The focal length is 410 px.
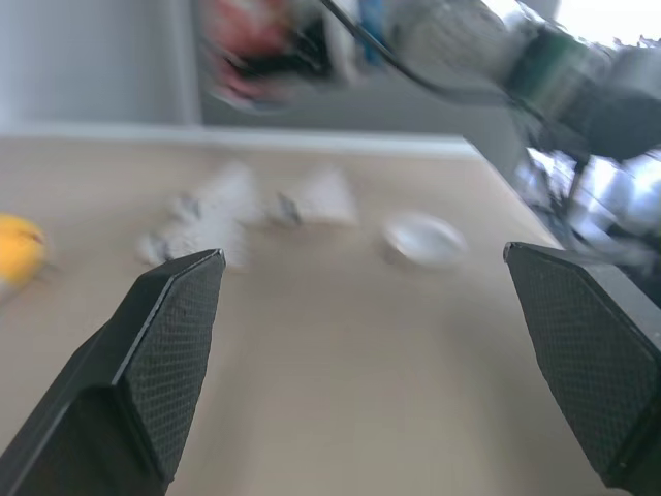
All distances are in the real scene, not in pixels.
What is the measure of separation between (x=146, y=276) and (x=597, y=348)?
80 mm

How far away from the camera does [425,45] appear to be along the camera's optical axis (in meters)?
0.29

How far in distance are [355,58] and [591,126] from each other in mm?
174

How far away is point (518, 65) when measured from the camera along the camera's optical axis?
294 millimetres

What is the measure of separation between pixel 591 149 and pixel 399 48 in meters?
0.16

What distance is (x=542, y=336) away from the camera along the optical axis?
0.09 meters

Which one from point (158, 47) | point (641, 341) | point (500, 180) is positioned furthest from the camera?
point (158, 47)

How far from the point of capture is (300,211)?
385 millimetres

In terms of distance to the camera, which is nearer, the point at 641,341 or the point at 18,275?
the point at 641,341

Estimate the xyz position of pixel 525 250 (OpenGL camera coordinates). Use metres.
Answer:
(0.045, -0.001, -0.094)

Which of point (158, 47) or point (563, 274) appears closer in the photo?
point (563, 274)

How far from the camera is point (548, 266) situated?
8.2 cm

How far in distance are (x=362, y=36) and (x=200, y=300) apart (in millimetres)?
267

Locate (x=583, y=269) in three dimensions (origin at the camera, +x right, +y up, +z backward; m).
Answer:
(0.045, -0.004, -0.073)

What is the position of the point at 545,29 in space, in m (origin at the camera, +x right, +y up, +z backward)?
(0.148, 0.151, -0.278)

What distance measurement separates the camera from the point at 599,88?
27.4cm

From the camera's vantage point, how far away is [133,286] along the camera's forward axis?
72mm

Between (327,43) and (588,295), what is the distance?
0.887 ft

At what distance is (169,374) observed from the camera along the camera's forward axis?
0.07 m

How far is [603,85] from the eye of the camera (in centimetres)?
27.2

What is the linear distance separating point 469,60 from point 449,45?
19 mm

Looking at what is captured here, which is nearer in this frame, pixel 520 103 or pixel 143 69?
pixel 520 103

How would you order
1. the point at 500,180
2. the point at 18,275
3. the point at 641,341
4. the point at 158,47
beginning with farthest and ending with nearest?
the point at 158,47 → the point at 500,180 → the point at 18,275 → the point at 641,341
